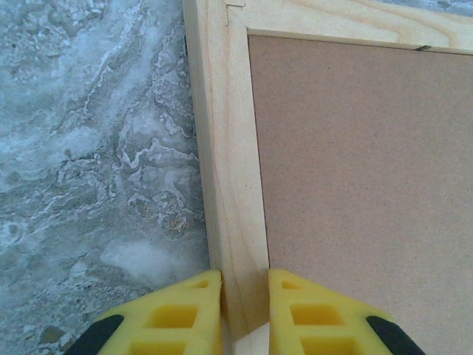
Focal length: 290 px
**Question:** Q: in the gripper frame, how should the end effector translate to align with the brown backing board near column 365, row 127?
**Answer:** 50 mm right and 39 mm up to line up with the brown backing board near column 365, row 127.

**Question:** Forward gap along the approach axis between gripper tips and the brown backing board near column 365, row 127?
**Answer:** About 48 mm.

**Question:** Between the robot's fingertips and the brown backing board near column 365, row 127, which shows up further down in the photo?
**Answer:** The robot's fingertips are further down in the photo.

